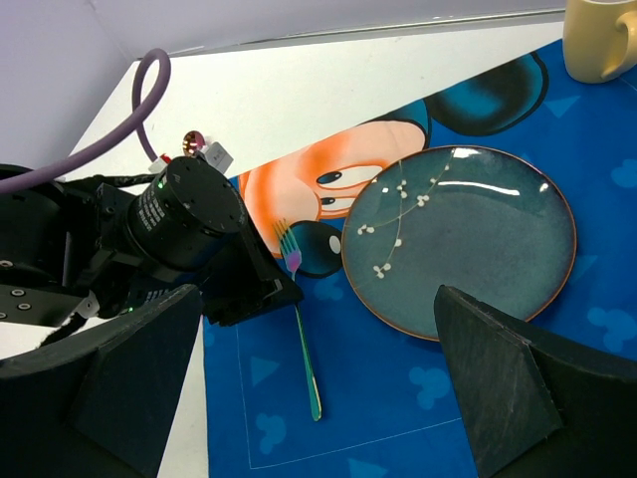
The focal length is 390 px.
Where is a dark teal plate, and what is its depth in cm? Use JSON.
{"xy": [468, 218], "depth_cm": 39.5}
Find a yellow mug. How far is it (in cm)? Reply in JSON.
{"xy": [600, 29], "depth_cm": 37.2}
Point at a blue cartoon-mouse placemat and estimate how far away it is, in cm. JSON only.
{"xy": [390, 423], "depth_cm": 33.5}
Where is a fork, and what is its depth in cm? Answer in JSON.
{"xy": [291, 251], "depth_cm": 46.0}
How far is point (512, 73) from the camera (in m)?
0.474
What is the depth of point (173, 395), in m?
0.123
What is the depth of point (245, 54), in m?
0.714
